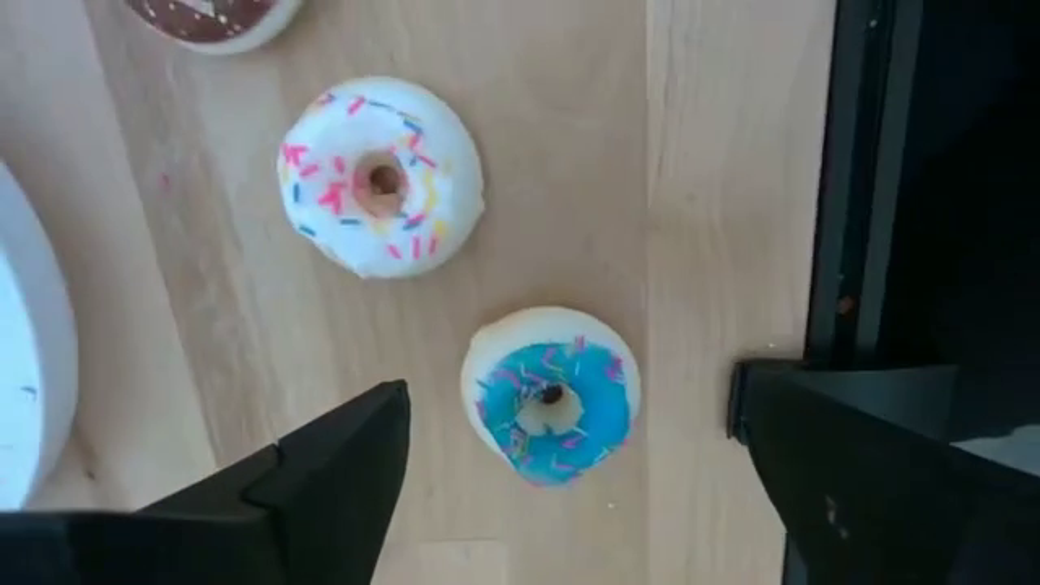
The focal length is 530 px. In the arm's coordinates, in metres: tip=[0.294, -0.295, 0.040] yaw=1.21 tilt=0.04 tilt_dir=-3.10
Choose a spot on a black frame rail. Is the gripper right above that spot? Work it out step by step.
Black frame rail: pixel (860, 194)
Spot straight below the gripper: (566, 348)
Offset right in the image ≈ 0.077 m
Offset up in the image ≈ 0.036 m
Image right, in the arm's axes = (cos(yaw), sin(yaw)) = (cos(1.21), sin(1.21)) = (0.353, 0.936)
Image up, in the arm's axes = (-sin(yaw), cos(yaw)) = (-0.936, 0.353)
Move = offset right × image right + offset up × image up = 0.077 × (0.353, 0.936) + 0.036 × (-0.936, 0.353) = (-0.007, 0.085) m
Goal = tip + move = (0.294, -0.295) + (-0.007, 0.085) = (0.287, -0.210) m
Length of the move = √((-0.007)² + 0.085²) = 0.085 m
Lined up (within 0.02 m)? 0.085 ≥ 0.02, so no
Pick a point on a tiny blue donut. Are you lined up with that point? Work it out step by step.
Tiny blue donut: pixel (553, 395)
Spot straight below the gripper: (566, 348)
Offset right in the image ≈ -0.002 m
Offset up in the image ≈ -0.020 m
Image right, in the arm's axes = (cos(yaw), sin(yaw)) = (cos(1.21), sin(1.21)) = (0.353, 0.936)
Image up, in the arm's axes = (-sin(yaw), cos(yaw)) = (-0.936, 0.353)
Move = offset right × image right + offset up × image up = -0.002 × (0.353, 0.936) + (-0.020) × (-0.936, 0.353) = (0.018, -0.009) m
Goal = tip + move = (0.294, -0.295) + (0.018, -0.009) = (0.312, -0.304) m
Length of the move = √(0.018² + (-0.009)²) = 0.02012 m
Lined up (within 0.02 m)? 0.02012 ≥ 0.02, so no
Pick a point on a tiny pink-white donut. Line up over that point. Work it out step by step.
Tiny pink-white donut: pixel (382, 176)
Spot straight below the gripper: (566, 348)
Offset right in the image ≈ -0.046 m
Offset up in the image ≈ 0.040 m
Image right, in the arm's axes = (cos(yaw), sin(yaw)) = (cos(1.21), sin(1.21)) = (0.353, 0.936)
Image up, in the arm's axes = (-sin(yaw), cos(yaw)) = (-0.936, 0.353)
Move = offset right × image right + offset up × image up = -0.046 × (0.353, 0.936) + 0.040 × (-0.936, 0.353) = (-0.054, -0.029) m
Goal = tip + move = (0.294, -0.295) + (-0.054, -0.029) = (0.240, -0.324) m
Length of the move = √((-0.054)² + (-0.029)²) = 0.061 m
Lined up already (within 0.02 m)? 0.061 ≥ 0.02, so no
